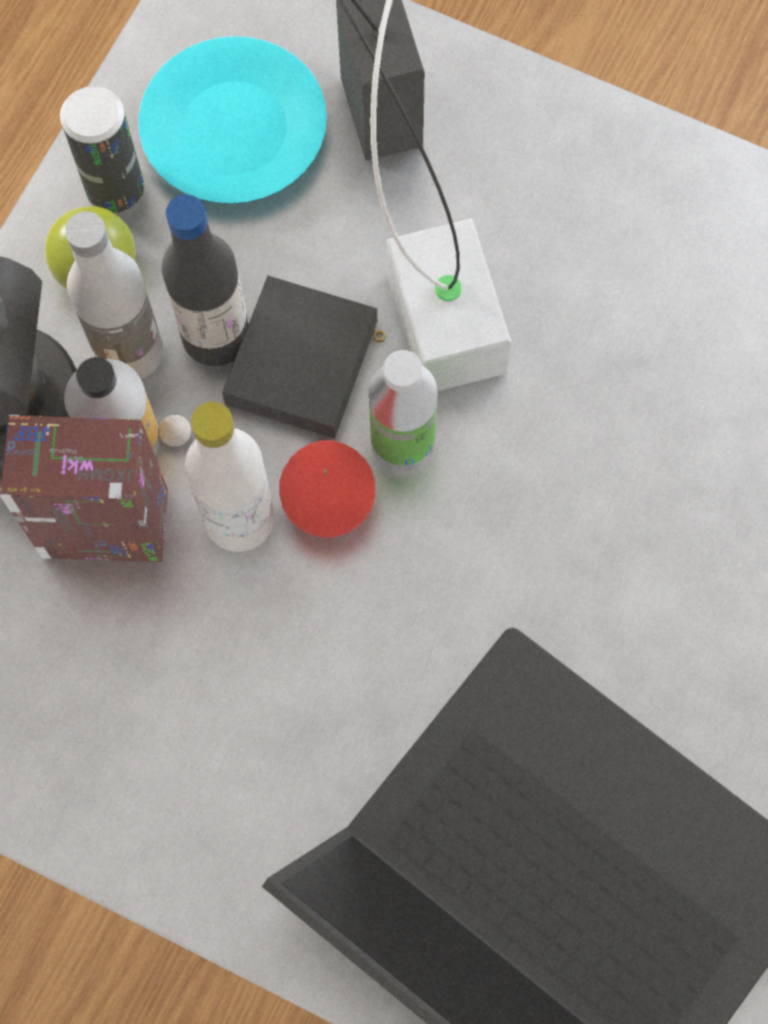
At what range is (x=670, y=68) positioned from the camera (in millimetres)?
2424

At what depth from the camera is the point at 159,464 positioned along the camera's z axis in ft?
5.098

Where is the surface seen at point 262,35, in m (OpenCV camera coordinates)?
(-0.113, -0.442, 1.683)

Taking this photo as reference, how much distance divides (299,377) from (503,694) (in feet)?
1.051

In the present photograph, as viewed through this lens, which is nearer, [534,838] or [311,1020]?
[534,838]

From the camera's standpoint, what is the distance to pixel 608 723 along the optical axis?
1.469 m

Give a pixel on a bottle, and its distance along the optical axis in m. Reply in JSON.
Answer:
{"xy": [402, 412], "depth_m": 1.432}

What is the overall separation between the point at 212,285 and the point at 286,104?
289 millimetres

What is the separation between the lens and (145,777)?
147.1 centimetres

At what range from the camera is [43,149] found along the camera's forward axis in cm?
239.6

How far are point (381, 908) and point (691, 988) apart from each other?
0.856ft

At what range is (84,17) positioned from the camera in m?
2.457

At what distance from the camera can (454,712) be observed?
147.3cm

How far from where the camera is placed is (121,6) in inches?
96.92

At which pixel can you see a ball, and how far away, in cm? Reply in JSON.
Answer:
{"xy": [174, 430], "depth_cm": 153.5}

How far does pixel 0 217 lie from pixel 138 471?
1.090 m

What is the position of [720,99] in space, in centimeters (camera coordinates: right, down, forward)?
(44.6, -54.7, 240.9)

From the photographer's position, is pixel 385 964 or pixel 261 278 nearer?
pixel 385 964

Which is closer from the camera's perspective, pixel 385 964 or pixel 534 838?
pixel 385 964
